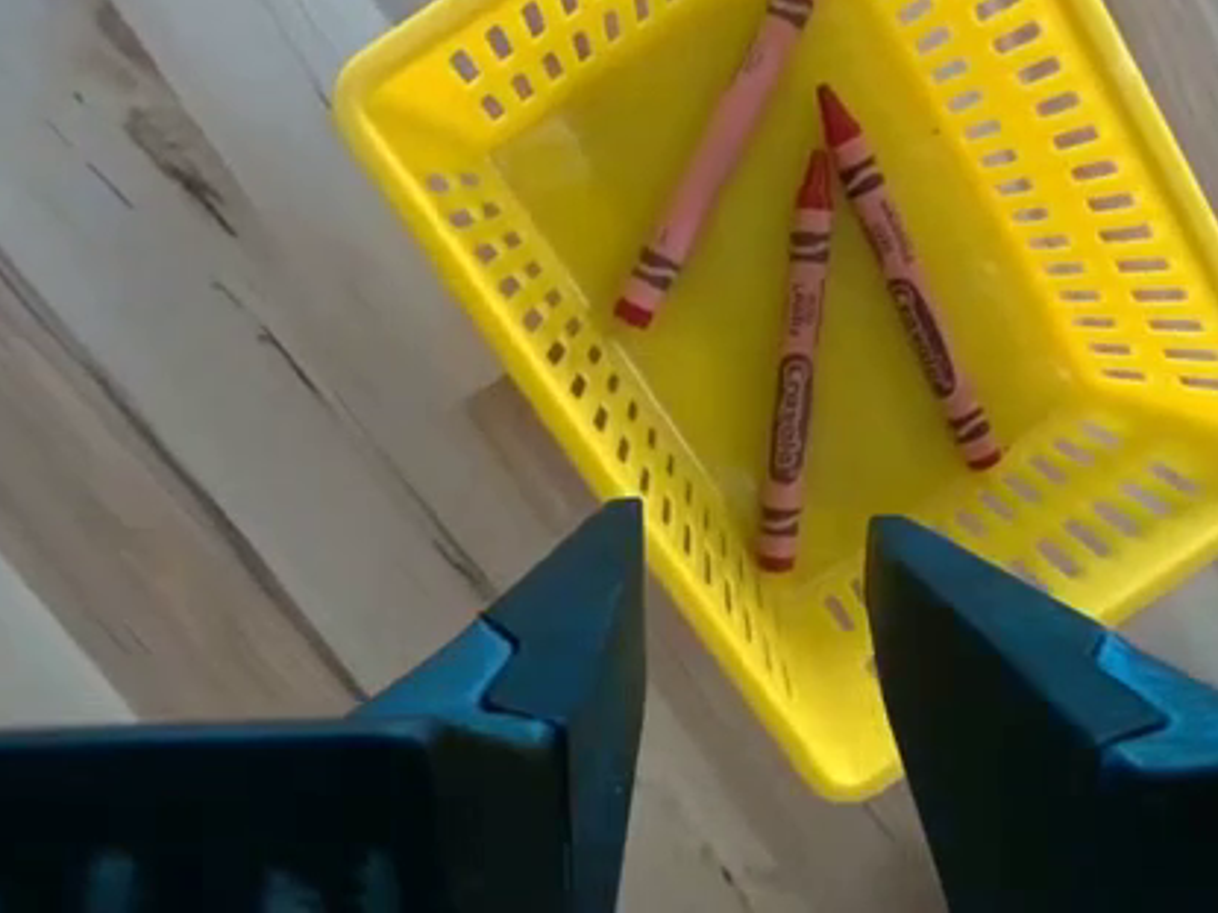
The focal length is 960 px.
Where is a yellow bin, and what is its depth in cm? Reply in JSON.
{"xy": [1113, 239], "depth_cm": 18.3}
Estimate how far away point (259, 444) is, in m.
0.206
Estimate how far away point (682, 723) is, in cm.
22.9
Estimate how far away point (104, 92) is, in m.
0.191
